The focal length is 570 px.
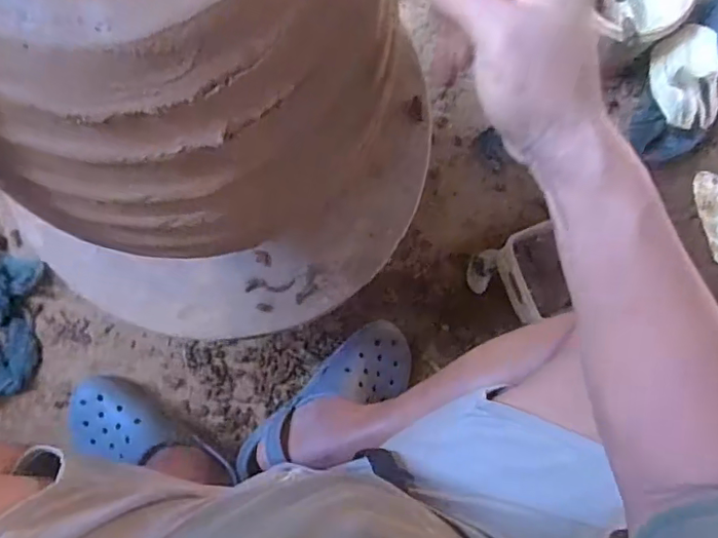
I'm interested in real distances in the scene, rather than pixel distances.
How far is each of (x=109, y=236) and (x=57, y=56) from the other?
12.6 centimetres

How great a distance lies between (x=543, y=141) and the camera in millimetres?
323

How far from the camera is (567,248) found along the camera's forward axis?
1.145 feet

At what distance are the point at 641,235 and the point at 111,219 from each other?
0.975 feet

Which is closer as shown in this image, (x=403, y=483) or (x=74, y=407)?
(x=403, y=483)

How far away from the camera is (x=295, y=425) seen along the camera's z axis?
0.666m

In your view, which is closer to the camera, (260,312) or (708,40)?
(260,312)

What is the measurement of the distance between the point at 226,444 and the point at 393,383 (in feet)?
0.820

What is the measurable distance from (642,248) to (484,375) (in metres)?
0.278

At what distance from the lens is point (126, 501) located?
1.587 ft

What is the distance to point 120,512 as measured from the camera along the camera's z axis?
18.69 inches

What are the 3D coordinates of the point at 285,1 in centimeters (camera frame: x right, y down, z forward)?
(-3.2, -11.4, 26.2)

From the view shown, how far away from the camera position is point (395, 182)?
1.854 feet

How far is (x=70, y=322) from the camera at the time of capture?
2.600 feet

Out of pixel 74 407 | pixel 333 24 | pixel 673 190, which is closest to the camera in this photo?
pixel 333 24

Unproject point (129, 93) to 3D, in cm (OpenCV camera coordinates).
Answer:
(-9.6, -7.2, 25.2)

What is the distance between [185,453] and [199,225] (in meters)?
0.465

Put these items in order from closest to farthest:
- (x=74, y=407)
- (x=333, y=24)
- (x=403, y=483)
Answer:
(x=333, y=24) < (x=403, y=483) < (x=74, y=407)

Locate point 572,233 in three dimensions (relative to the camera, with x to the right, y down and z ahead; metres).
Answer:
(0.128, -0.020, 0.343)

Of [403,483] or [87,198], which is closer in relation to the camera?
[87,198]

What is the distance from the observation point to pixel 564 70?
305mm

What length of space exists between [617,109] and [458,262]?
13.55 inches

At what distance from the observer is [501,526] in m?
0.468
